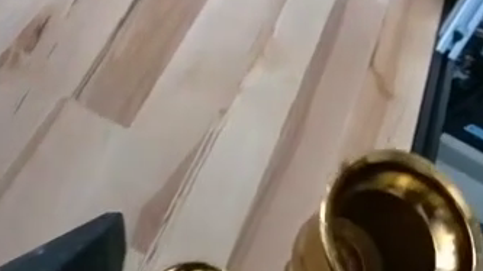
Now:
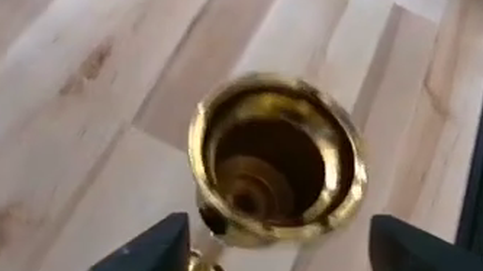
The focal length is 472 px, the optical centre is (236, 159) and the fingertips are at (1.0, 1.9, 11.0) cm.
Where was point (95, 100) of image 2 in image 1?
[31, 74]
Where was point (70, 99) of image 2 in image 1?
[4, 73]
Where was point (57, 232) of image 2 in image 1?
out of view
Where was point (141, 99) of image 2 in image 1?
[82, 73]
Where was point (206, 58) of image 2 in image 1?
[152, 32]
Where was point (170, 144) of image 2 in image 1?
[112, 119]
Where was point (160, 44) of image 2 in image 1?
[103, 16]
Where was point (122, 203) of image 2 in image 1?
[60, 182]
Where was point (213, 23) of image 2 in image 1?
out of view
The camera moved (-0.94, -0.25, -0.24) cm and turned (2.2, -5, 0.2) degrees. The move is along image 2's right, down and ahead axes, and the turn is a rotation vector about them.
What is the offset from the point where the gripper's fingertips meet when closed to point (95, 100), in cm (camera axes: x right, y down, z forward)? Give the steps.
Match in image 1: (31, 74)
Lens distortion: small
With the camera's turn undone = (31, 74) rotated by (-2.2, 5, -0.2) degrees = (79, 96)
Parallax in x = 79 − 95 = -16 px
Pixels from centre = 79 − 236 = -157 px
Depth = (focal length × move right − pixels from centre × move ahead) ÷ parallax = (472 × (-0.94) − (-157) × (-0.24)) ÷ (-16) = (-443.68 − 37.68) ÷ (-16) = -481.36 ÷ (-16) = 30.1 cm
Right of the camera = (x − centre x) × depth ÷ focal length = (95 − 236) × 30.1 ÷ 472 = -9.0 cm
Down from the camera = (y − centre y) × depth ÷ focal length = (100 − 159) × 30.1 ÷ 472 = -3.8 cm
From the fingertips = (right, down, depth) − fingertips = (-9.0, -3.8, 30.1) − (1.0, 1.9, 11.0) = (-10.0, -5.7, 19.1) cm
If I closed now, would that point be between the fingertips? no
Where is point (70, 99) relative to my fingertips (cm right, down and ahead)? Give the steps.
Match in image 1: (4, 73)
Lens distortion: small, but the parallax is too slight for a reliable depth
Depth ≈ 29.7 cm
Right of the camera = (x − centre x) × depth ÷ focal length = (70 − 236) × 29.7 ÷ 472 = -10.4 cm
Down from the camera = (y − centre y) × depth ÷ focal length = (99 − 159) × 29.7 ÷ 472 = -3.8 cm
From the fingertips = (right, down, depth) − fingertips = (-10.4, -3.8, 29.7) − (1.0, 1.9, 11.0) = (-11.4, -5.7, 18.7) cm
If I closed now, would that point be between the fingertips? no
